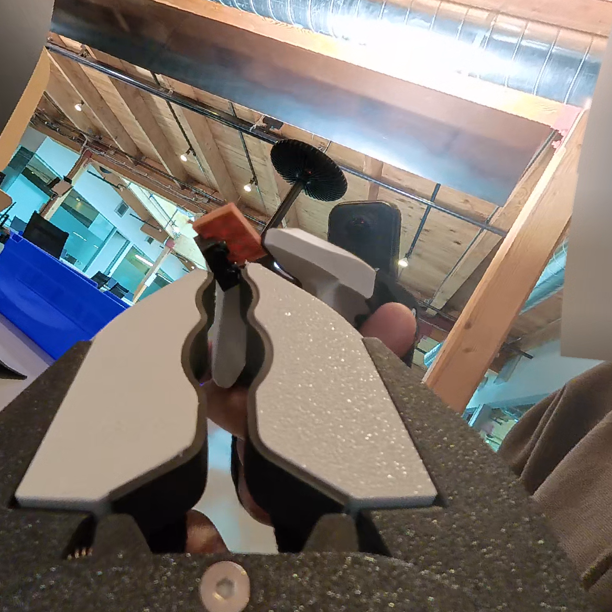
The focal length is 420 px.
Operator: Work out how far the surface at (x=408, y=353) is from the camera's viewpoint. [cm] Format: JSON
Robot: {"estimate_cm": 18.2}
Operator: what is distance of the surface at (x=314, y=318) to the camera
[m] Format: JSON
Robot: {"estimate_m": 0.104}
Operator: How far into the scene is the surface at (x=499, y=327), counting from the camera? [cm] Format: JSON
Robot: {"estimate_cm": 199.3}
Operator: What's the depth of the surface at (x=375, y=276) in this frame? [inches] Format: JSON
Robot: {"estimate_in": 7.1}
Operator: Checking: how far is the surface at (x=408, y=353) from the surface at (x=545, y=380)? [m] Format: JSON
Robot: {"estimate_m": 5.234}
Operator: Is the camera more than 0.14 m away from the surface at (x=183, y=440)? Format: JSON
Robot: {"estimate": false}
